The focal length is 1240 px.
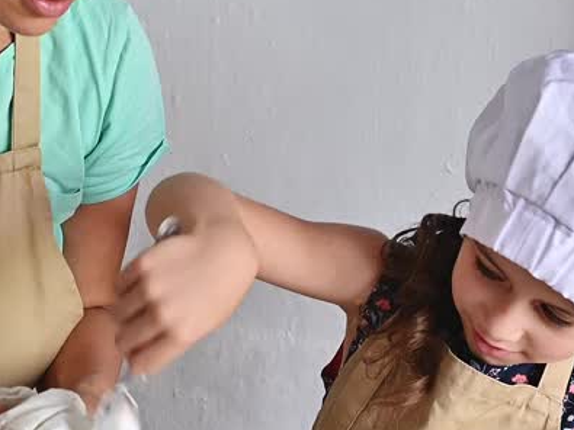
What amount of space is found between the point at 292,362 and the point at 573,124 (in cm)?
107

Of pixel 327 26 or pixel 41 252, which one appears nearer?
pixel 41 252

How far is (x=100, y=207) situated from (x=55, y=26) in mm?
235

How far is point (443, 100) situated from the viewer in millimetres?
2102

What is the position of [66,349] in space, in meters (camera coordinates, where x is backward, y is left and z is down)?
(-1.45, 0.26, 0.16)

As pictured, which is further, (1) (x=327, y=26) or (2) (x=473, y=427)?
(1) (x=327, y=26)

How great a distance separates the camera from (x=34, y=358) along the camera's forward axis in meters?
1.43

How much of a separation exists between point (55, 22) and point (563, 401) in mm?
706

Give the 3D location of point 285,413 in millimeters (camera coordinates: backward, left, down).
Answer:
(-2329, 4, 373)

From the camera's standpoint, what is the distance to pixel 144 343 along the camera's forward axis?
3.89 ft

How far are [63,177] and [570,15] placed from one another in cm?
90

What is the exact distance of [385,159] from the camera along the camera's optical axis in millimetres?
2159

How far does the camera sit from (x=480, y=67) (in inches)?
81.4

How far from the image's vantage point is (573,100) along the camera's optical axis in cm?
134

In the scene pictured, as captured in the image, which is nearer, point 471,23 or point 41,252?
point 41,252

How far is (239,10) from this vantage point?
7.23 ft

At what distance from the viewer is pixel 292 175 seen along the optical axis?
2.22 m

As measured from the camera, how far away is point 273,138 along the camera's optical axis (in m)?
2.22

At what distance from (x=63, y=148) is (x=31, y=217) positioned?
0.32ft

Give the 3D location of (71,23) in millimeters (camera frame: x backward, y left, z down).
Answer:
(-1459, 255, -226)

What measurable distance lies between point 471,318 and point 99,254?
0.46 m
